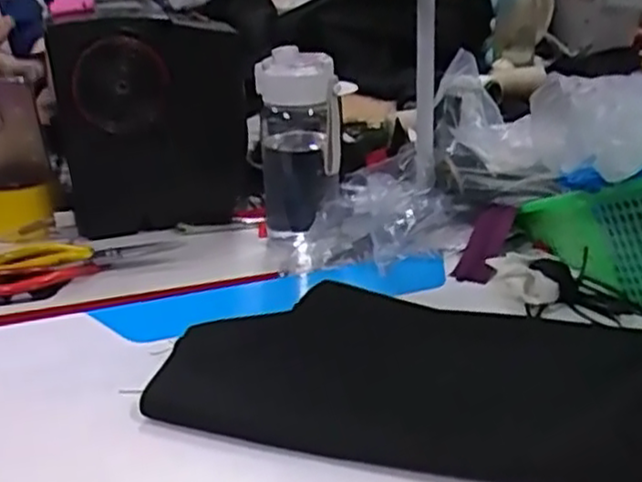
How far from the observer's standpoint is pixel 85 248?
26.59 inches

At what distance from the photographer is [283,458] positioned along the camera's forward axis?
41.7cm

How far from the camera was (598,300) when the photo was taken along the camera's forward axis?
0.578 metres

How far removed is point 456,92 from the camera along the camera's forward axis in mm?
717

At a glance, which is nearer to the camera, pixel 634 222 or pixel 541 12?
pixel 634 222

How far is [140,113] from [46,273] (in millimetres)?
202

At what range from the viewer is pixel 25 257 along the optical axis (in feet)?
2.216

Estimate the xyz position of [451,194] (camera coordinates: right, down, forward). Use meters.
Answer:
(0.123, -0.043, 0.685)

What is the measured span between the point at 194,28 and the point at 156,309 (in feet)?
0.907

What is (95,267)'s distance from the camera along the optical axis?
657 millimetres

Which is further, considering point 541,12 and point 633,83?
point 541,12

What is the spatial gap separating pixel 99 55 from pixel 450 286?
36.4cm

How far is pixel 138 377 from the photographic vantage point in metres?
0.488

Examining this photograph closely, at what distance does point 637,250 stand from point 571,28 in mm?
1159

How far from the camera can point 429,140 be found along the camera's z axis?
0.714 meters

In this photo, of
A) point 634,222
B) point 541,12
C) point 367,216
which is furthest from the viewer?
point 541,12

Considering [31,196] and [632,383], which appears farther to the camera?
[31,196]

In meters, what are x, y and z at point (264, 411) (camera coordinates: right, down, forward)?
(-0.035, 0.103, 0.440)

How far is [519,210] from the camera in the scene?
25.32 inches

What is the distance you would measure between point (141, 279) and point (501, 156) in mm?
351

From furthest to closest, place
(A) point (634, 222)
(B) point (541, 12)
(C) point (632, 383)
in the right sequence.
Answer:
(B) point (541, 12)
(A) point (634, 222)
(C) point (632, 383)

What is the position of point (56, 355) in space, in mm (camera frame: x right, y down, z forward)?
(-193, 83, 526)

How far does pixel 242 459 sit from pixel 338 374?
8.0 centimetres
